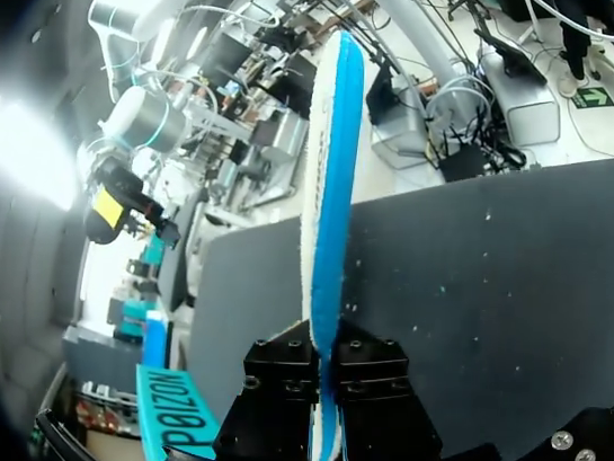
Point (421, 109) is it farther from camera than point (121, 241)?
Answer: No
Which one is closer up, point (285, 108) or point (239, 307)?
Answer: Point (239, 307)
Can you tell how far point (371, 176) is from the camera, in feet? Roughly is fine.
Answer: ~4 ft
